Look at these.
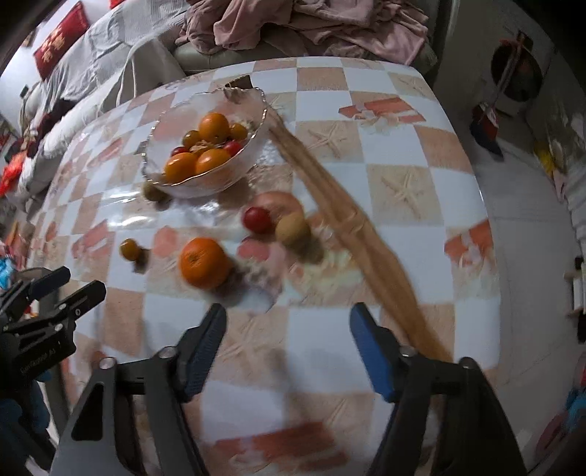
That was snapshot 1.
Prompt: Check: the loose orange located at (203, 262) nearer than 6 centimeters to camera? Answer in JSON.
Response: {"answer": false}

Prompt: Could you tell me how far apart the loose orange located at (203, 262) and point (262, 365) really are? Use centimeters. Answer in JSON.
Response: {"answer_cm": 8.4}

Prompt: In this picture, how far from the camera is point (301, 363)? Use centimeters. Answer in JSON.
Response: {"answer_cm": 14.3}

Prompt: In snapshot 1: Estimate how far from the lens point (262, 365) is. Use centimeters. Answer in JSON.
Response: {"answer_cm": 14.5}

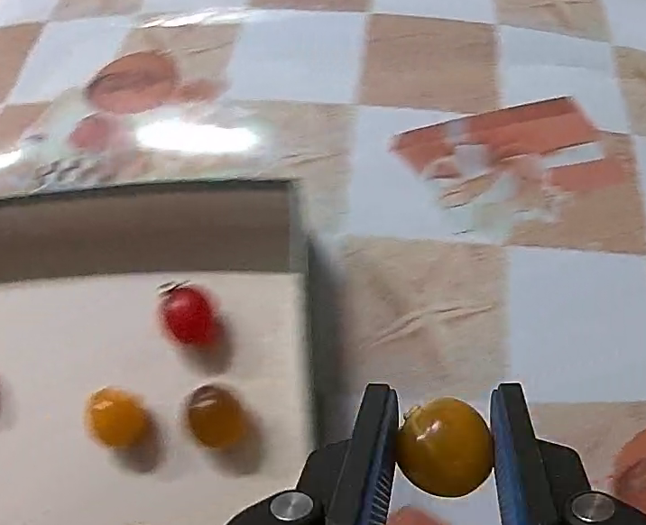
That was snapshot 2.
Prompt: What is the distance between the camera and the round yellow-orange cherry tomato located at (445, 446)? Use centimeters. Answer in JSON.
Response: {"answer_cm": 10.7}

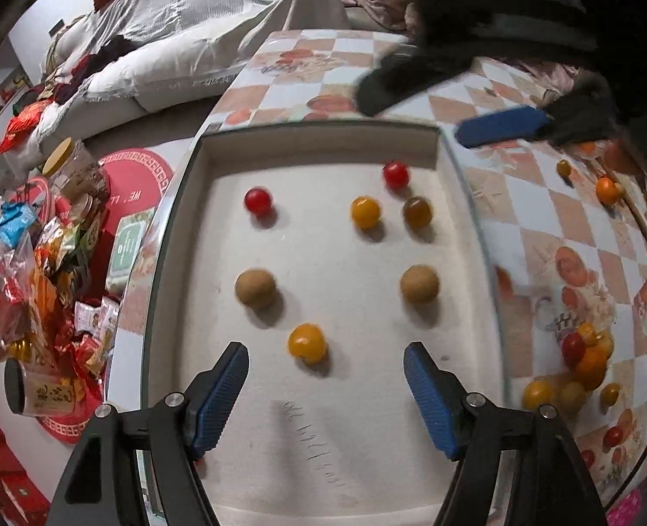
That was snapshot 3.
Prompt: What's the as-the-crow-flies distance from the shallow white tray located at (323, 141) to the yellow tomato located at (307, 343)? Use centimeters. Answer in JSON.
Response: {"answer_cm": 16.3}

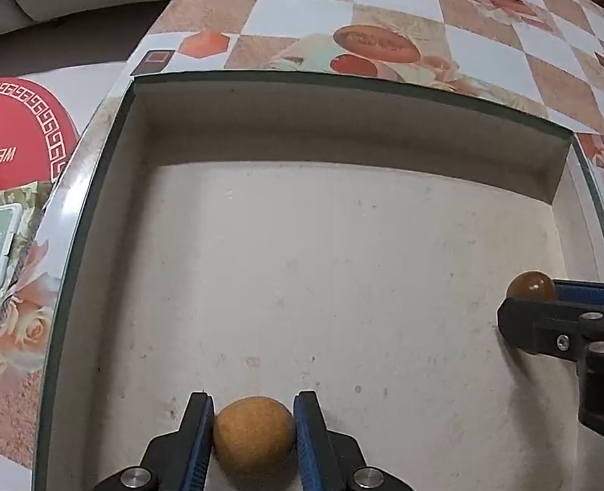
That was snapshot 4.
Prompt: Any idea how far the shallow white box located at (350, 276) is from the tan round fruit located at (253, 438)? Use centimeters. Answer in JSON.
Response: {"answer_cm": 7.1}

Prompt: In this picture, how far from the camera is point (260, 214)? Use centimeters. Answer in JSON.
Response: {"answer_cm": 15.6}

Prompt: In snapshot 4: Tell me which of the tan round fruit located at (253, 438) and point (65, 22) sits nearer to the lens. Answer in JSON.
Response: {"answer": "tan round fruit located at (253, 438)"}

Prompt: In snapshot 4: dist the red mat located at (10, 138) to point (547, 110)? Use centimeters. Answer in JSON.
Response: {"answer_cm": 60.5}

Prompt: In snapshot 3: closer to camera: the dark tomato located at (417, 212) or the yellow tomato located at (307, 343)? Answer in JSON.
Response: {"answer": "yellow tomato"}

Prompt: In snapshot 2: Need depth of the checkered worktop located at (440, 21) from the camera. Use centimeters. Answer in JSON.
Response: {"answer_cm": 26.2}

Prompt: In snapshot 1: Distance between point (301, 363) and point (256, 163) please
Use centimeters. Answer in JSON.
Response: {"answer_cm": 17.4}

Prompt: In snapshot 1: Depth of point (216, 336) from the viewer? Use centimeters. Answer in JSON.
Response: {"answer_cm": 9.7}

